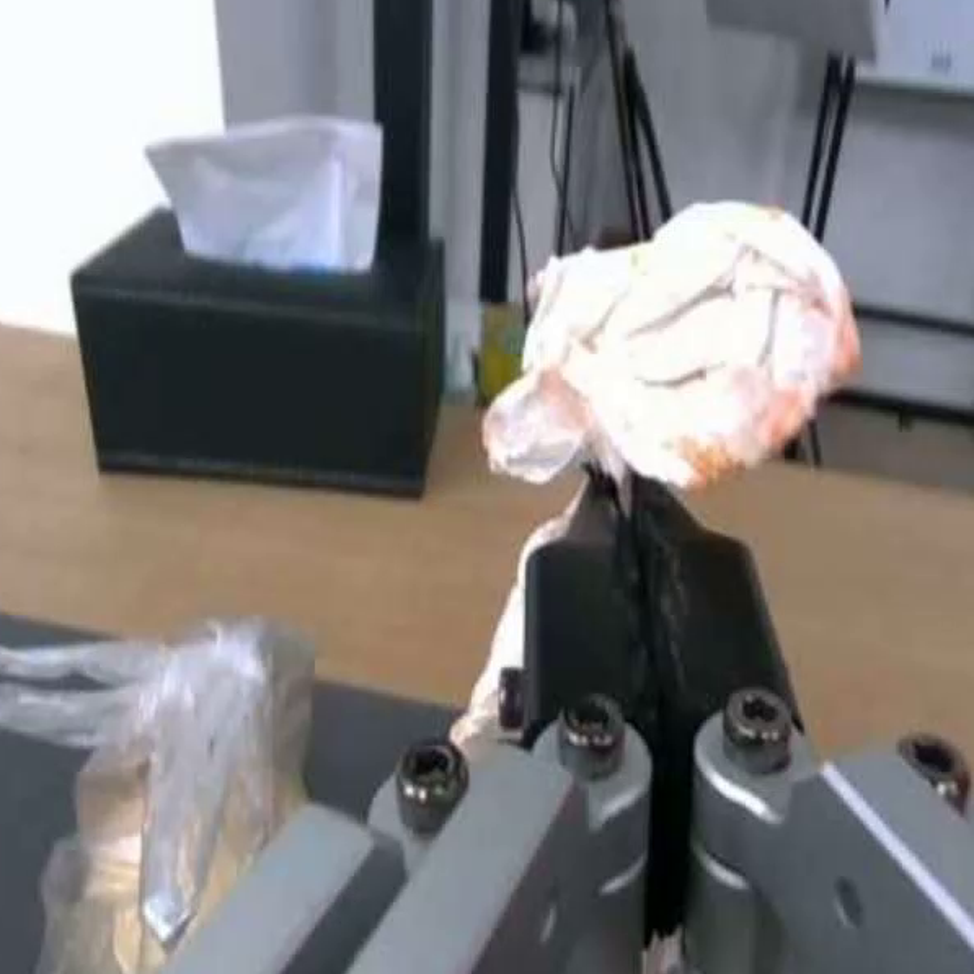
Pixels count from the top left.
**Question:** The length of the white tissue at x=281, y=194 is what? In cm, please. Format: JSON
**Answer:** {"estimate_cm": 12.4}

